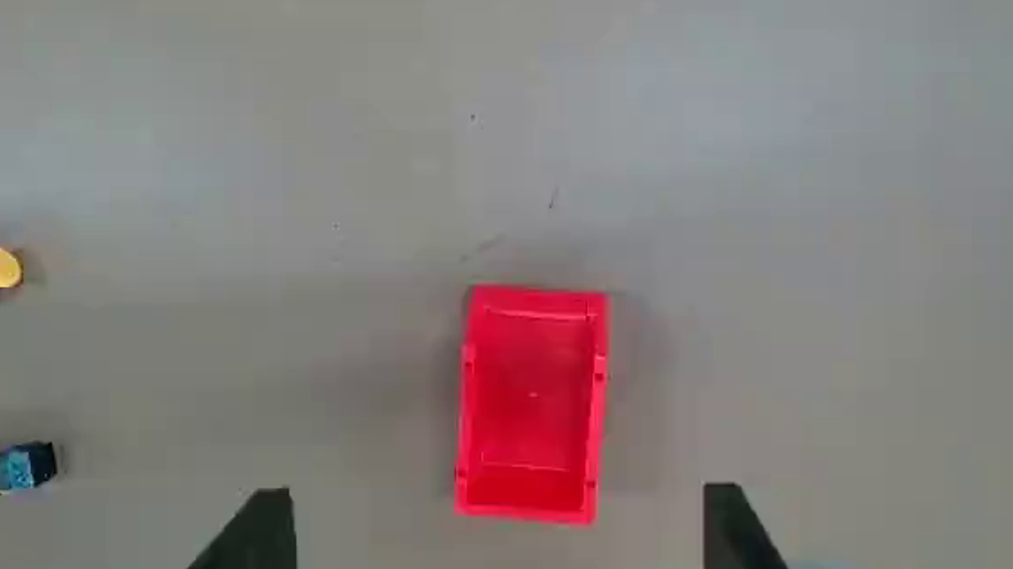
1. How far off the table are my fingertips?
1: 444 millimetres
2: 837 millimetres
1
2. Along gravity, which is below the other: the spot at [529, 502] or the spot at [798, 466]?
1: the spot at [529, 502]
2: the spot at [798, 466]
2
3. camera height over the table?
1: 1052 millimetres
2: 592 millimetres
2
